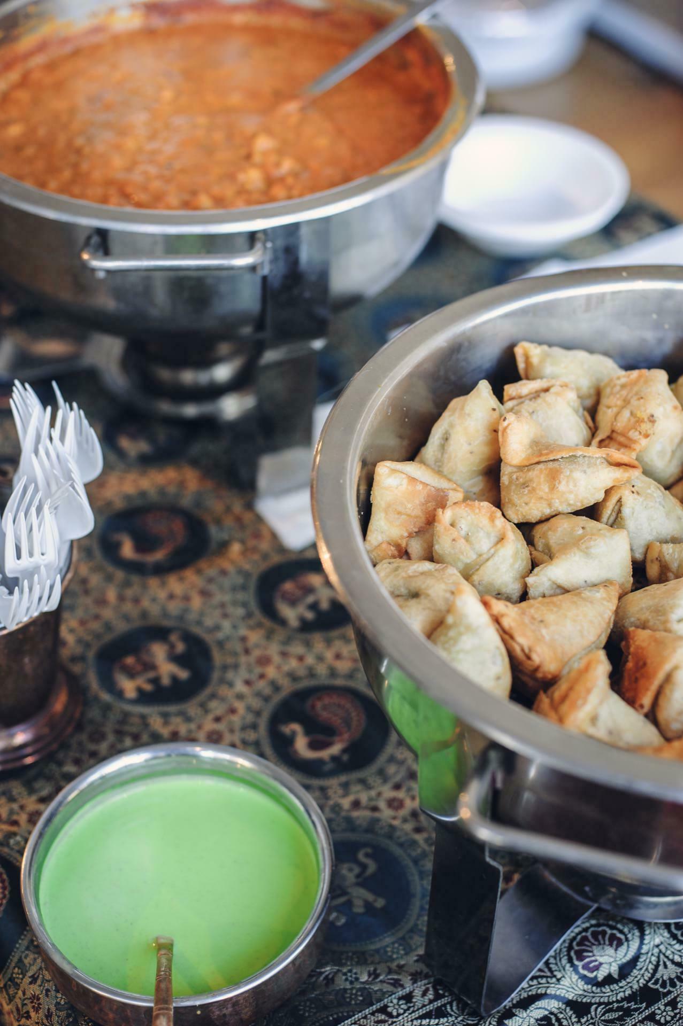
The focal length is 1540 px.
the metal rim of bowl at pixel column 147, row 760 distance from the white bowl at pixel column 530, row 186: 65.5 cm
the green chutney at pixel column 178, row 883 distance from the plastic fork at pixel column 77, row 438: 22.4 cm
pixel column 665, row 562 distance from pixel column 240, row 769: 23.4 cm
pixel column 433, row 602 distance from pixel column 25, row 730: 27.9 cm
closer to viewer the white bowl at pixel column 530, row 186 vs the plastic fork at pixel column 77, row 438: the plastic fork
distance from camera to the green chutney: 73.8 cm
